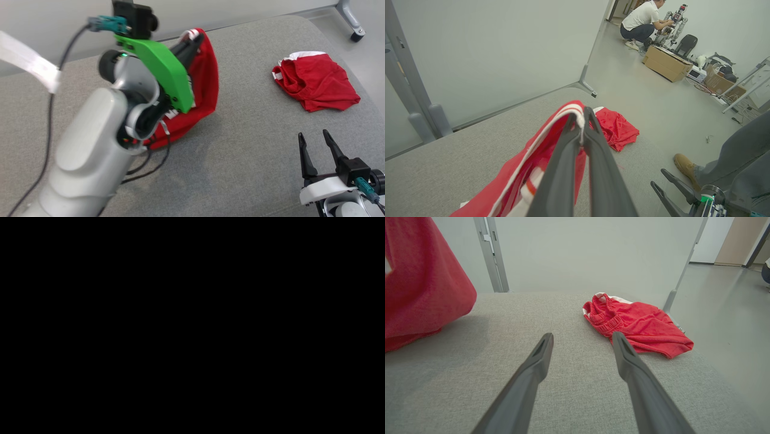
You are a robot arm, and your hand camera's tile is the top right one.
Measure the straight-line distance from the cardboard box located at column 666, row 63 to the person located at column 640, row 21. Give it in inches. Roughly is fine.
Around 47 in

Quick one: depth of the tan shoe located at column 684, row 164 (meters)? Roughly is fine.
Around 0.88 m

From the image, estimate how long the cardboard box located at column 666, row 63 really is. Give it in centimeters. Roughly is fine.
Around 69 cm

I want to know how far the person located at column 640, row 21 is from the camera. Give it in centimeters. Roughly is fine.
Around 283 cm

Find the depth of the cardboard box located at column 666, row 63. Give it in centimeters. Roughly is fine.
Around 220 cm

